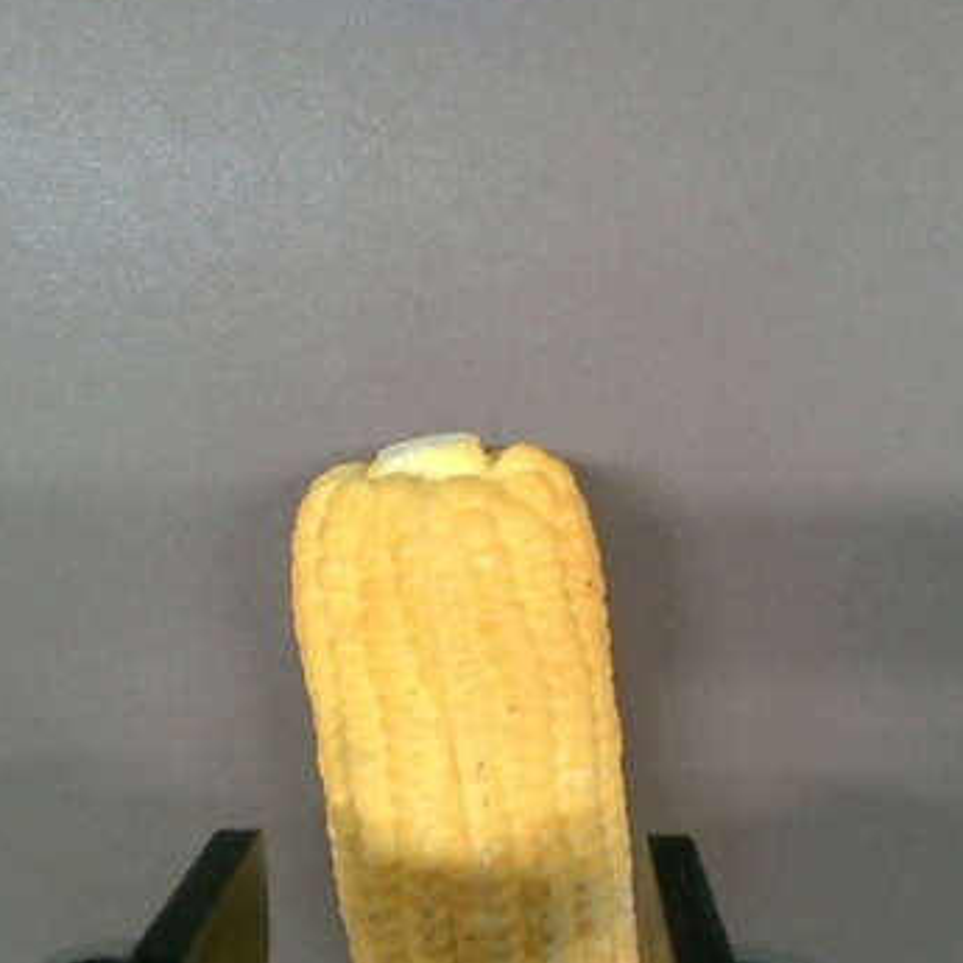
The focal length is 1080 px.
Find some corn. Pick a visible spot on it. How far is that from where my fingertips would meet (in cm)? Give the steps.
Where the fingertips would meet: at (460, 891), depth ≈ 16.4 cm
Corn: at (453, 635), depth ≈ 15.9 cm
Ahead = object depth - fingertip depth = 15.9 - 16.4 = -0.5 cm
Right of the fingertips ≈ -0.1 cm
Down from the fingertips ≈ -4.0 cm
Straight-line distance = √(ahead² + right² + down²) = √((-0.5)² + (-0.1)² + (-4.0)²) = 4.0 cm
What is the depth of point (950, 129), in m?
0.188
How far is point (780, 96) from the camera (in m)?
0.188
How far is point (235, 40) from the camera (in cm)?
19.1
